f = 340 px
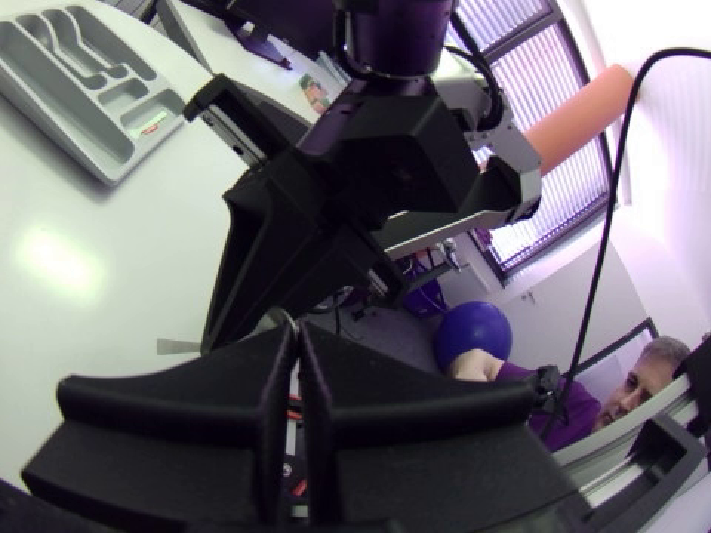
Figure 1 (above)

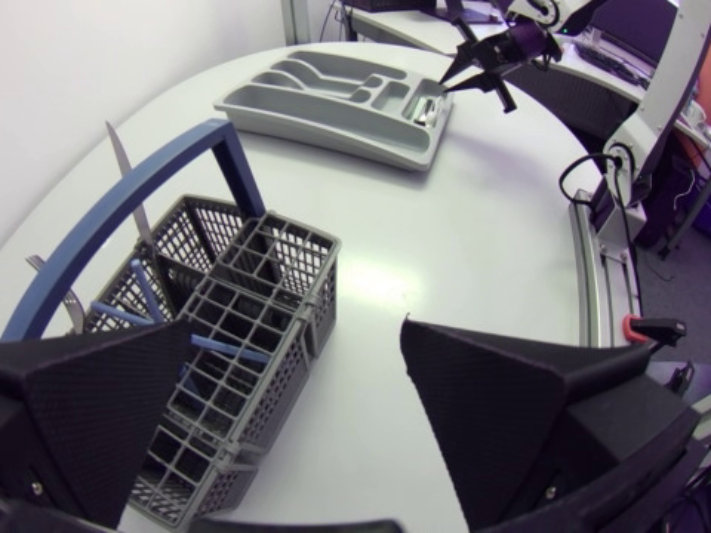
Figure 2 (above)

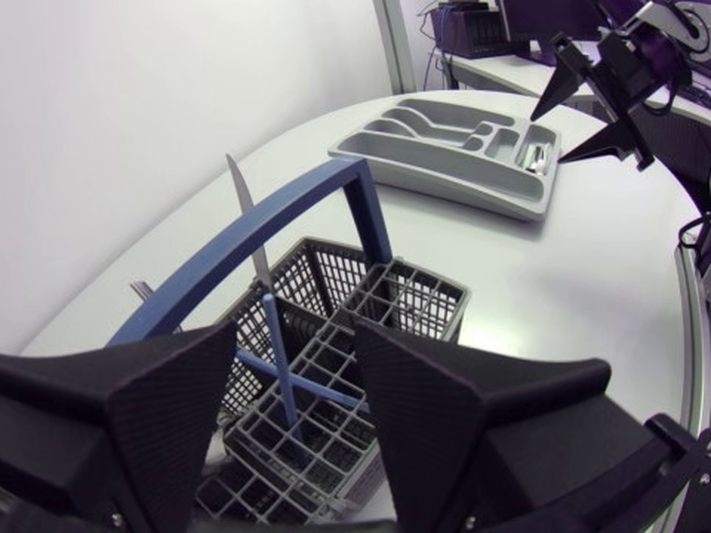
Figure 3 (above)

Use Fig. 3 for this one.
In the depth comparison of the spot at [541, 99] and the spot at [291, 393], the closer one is the spot at [291, 393].
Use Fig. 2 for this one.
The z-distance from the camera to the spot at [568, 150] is 0.528 m.
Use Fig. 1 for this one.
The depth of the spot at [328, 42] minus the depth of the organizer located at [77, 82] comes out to 0.983 m.
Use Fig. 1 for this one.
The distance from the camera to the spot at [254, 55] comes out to 1.053 m.
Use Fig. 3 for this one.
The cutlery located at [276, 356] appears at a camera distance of 0.141 m.
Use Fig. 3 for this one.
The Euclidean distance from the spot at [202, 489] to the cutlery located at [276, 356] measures 0.093 m.
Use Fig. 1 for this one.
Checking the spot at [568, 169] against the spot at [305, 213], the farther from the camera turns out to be the spot at [568, 169].
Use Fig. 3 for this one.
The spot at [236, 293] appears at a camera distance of 0.418 m.
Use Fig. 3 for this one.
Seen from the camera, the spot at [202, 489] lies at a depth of 0.138 m.
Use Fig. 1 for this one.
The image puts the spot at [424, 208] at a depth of 0.147 m.
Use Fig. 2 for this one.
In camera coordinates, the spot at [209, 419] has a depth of 0.164 m.
